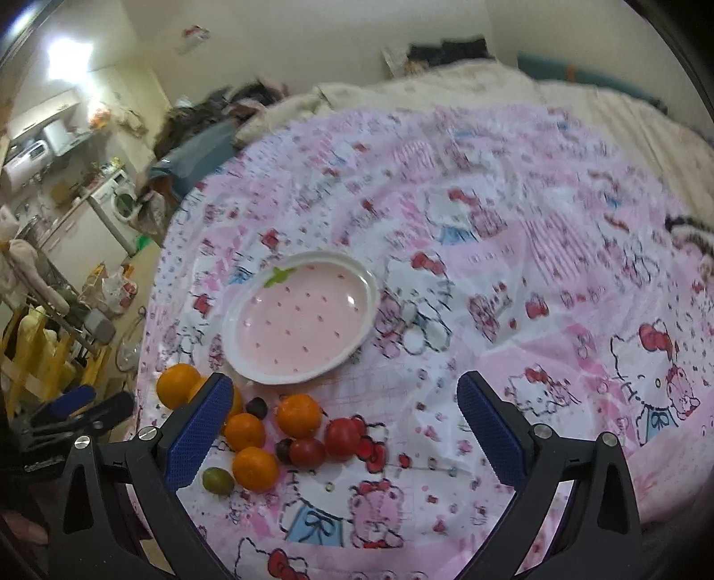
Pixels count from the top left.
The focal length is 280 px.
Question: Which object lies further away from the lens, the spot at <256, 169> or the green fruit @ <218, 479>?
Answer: The spot at <256, 169>.

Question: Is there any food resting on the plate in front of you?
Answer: No, it's empty.

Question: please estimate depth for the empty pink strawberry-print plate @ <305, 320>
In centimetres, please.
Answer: 33.8 centimeters.

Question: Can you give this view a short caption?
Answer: A robot gripper reaches over a bed with a cartoon-print cover, where round fruits lie beside a plate.

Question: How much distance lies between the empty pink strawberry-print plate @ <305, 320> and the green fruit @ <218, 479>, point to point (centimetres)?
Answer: 21.3 centimeters.

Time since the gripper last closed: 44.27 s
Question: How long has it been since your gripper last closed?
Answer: It has been 44.27 s since my gripper last closed.

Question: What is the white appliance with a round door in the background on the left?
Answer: It looks like a front-loading washing machine.

